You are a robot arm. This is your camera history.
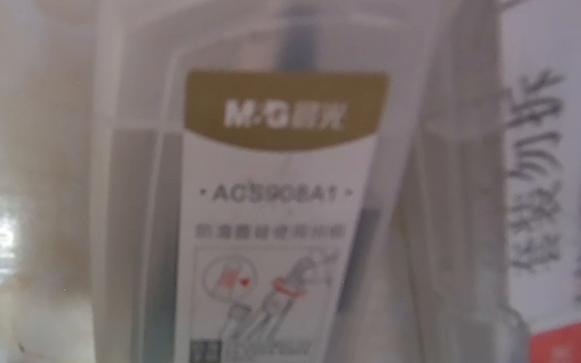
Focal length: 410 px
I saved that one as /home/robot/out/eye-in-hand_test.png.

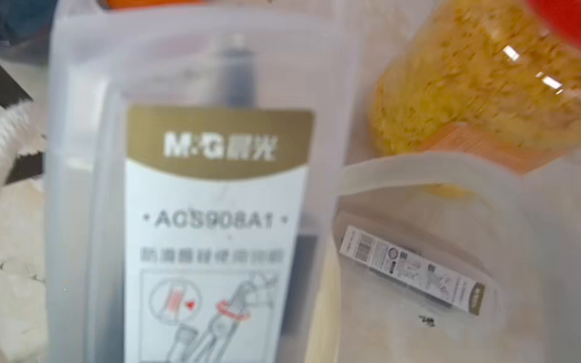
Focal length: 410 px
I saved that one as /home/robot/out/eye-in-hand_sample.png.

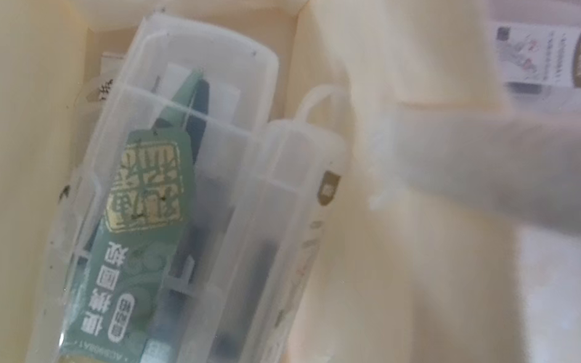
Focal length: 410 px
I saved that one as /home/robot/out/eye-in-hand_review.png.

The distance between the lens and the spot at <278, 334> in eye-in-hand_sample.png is 6.8 centimeters.
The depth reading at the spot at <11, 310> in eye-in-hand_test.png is 7.3 centimeters.
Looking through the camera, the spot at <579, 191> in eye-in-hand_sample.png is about 45.5 centimeters away.
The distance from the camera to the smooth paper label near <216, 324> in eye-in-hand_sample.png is 6.3 centimeters.
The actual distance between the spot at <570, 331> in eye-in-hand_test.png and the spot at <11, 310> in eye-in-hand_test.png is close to 10.3 centimeters.
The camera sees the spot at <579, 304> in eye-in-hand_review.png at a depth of 25.5 centimeters.
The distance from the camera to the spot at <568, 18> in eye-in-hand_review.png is 24.6 centimeters.
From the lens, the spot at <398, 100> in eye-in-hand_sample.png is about 36.3 centimeters away.
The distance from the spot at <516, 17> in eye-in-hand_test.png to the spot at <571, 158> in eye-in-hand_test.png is 2.2 centimeters.
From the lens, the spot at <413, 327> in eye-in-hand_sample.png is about 38.1 centimeters away.
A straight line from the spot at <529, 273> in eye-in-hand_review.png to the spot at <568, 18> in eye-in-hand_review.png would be 11.7 centimeters long.
